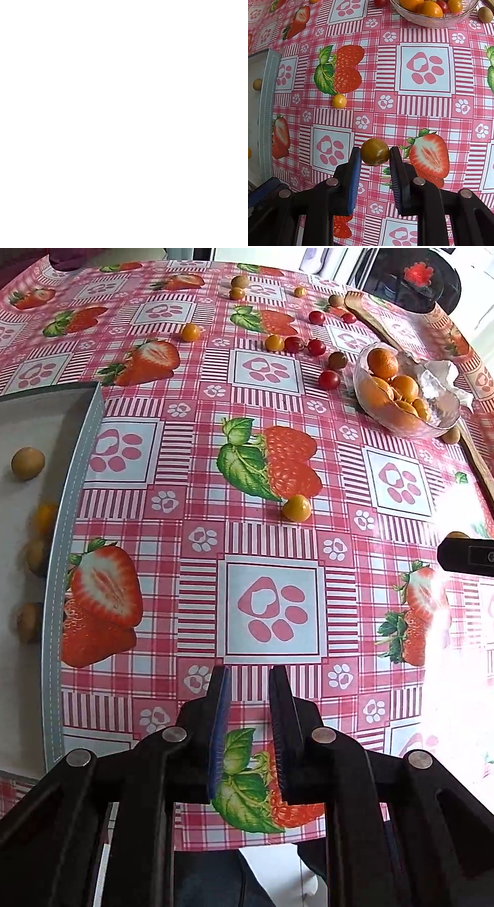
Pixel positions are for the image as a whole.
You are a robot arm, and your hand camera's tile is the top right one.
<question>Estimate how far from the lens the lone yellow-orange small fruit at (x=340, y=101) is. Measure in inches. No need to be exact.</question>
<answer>8 inches</answer>
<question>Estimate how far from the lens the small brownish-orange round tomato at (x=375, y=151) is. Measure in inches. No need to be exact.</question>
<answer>4 inches</answer>
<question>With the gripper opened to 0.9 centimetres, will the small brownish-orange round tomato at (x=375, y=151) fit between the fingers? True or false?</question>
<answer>false</answer>
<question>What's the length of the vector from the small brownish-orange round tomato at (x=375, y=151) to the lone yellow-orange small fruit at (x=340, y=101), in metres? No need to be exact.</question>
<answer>0.12 metres</answer>
